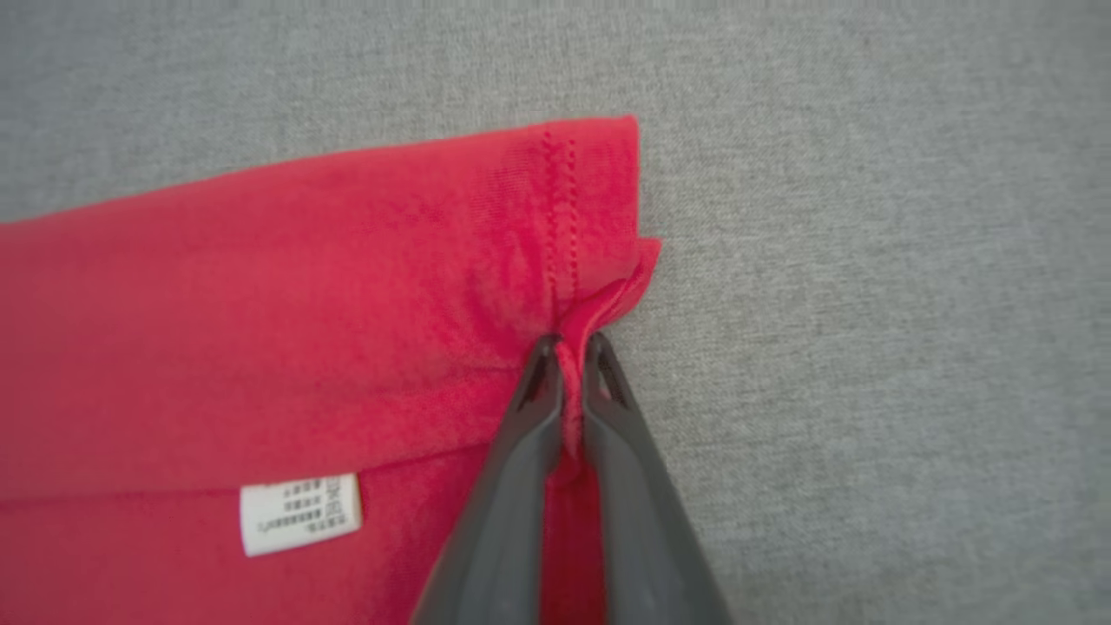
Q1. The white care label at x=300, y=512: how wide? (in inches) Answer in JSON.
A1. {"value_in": 0.5}

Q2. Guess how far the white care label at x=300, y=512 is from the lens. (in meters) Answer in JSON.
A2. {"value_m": 0.089}

